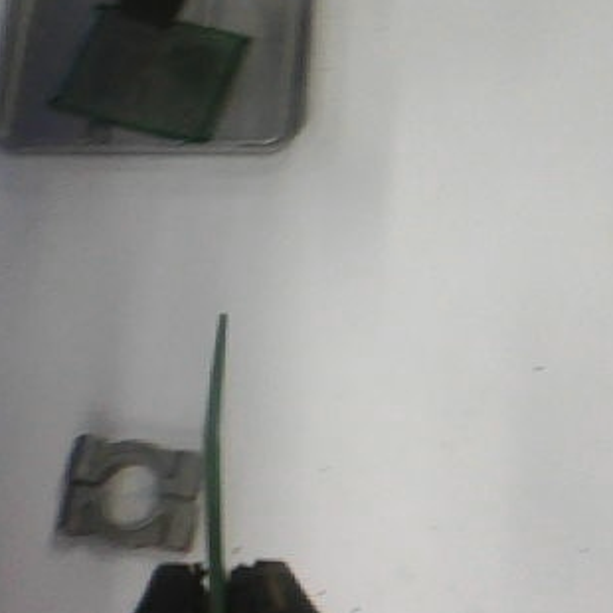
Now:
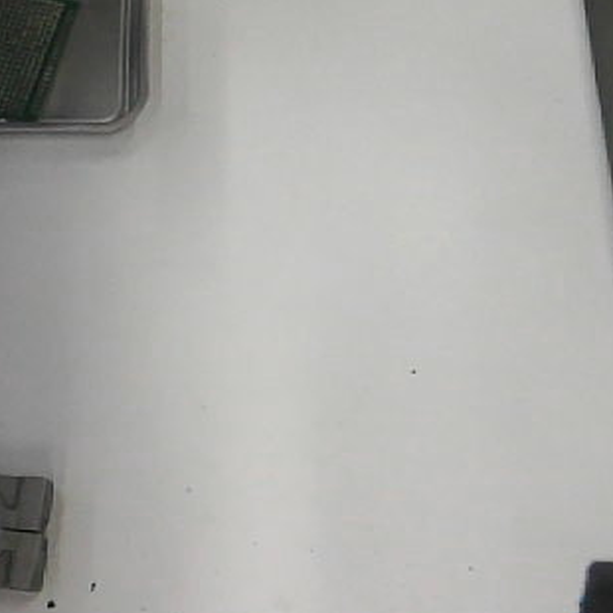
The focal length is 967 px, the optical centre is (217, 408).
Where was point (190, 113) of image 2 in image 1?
[343, 138]
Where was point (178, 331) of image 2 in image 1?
[323, 330]
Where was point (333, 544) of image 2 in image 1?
[455, 527]
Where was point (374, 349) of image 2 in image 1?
[503, 353]
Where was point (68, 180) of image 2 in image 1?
[231, 196]
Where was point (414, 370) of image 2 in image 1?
[540, 374]
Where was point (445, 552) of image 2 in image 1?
[562, 541]
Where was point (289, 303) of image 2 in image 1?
[425, 309]
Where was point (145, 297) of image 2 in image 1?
[294, 300]
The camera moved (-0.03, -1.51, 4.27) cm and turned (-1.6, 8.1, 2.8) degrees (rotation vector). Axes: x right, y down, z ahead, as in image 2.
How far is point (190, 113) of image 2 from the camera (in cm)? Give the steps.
Same point in image 1: (343, 138)
Lens distortion: small
Corrected for the turn = (343, 138) rotated by (1.6, -8.1, -2.8) degrees = (192, 108)
Shift in y = 108 - 113 = -5 px, too small to triangulate
Depth ~ 38.1 cm
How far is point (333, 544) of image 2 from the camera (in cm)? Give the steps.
Same point in image 1: (455, 527)
Lens distortion: small
Corrected for the turn = (455, 527) rotated by (1.6, -8.1, -2.8) degrees = (318, 489)
Shift in y = 489 - 544 = -55 px
Pixels from centre = 489 - 408 = 81 px
Depth = (focal length * move down - pixels from centre * move ahead) / shift = (967 * (-1.51) - 81 * 4.27) / (-55) = (-1460.17 - 345.87) / (-55) = -1806.04 / (-55) = 32.8 cm
